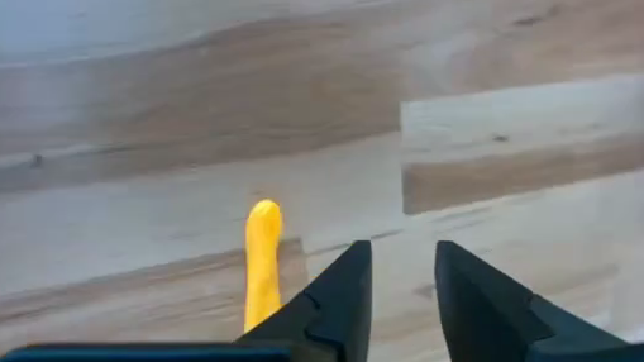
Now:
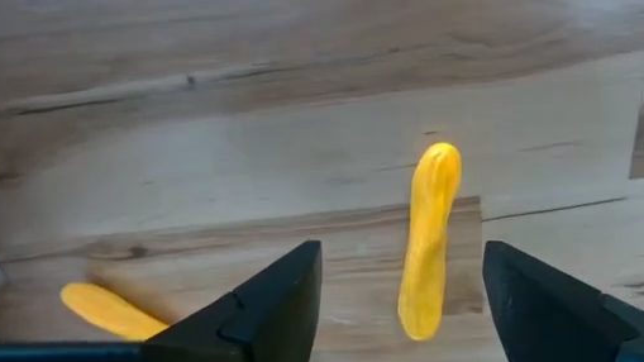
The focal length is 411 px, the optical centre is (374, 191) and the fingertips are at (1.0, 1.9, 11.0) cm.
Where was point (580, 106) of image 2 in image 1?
[362, 168]
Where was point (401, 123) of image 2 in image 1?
[232, 187]
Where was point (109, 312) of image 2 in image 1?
out of view
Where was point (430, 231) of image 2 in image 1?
[264, 268]
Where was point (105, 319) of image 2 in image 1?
out of view
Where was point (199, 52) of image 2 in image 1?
[43, 134]
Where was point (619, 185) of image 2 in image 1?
[396, 220]
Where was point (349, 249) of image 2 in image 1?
[199, 291]
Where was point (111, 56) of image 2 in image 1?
out of view
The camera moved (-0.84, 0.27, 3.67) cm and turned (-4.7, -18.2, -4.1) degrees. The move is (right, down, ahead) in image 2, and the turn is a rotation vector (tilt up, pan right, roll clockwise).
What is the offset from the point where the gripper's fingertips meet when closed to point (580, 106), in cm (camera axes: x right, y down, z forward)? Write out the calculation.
In image 1: (362, 168)
Lens distortion: small
Without the rotation = (362, 168) rotated by (4.7, 18.2, 4.1) degrees = (499, 136)
Parallax in x = 499 - 580 = -81 px
Pixels from centre = 499 - 374 = 125 px
Depth = (focal length * move right - pixels from centre * move ahead) / parallax = (411 * (-0.84) - 125 * 3.67) / (-81) = (-345.24 - 458.75) / (-81) = -803.99 / (-81) = 9.9 cm
Right of the camera = (x - centre x) * depth / focal length = (580 - 374) * 9.9 / 411 = 5.0 cm
Down from the camera = (y - centre y) * depth / focal length = (106 - 191) * 9.9 / 411 = -2.0 cm
Offset = (right, down, depth) - fingertips = (5.0, -2.0, 9.9) - (1.0, 1.9, 11.0) = (4.0, -3.9, -1.1) cm
Between the fingers? no
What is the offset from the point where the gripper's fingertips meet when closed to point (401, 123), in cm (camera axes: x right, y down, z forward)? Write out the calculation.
In image 1: (232, 187)
Lens distortion: small
Without the rotation = (232, 187) rotated by (4.7, 18.2, 4.1) degrees = (369, 149)
Parallax in x = 369 - 401 = -32 px
Pixels from centre = 369 - 374 = -5 px
Depth = (focal length * move right - pixels from centre * move ahead) / parallax = (411 * (-0.84) - (-5) * 3.67) / (-32) = (-345.24 - (-18.35)) / (-32) = -326.89 / (-32) = 10.2 cm
Right of the camera = (x - centre x) * depth / focal length = (401 - 374) * 10.2 / 411 = 0.7 cm
Down from the camera = (y - centre y) * depth / focal length = (123 - 191) * 10.2 / 411 = -1.7 cm
Offset = (right, down, depth) - fingertips = (0.7, -1.7, 10.2) - (1.0, 1.9, 11.0) = (-0.3, -3.6, -0.8) cm
Between the fingers? no
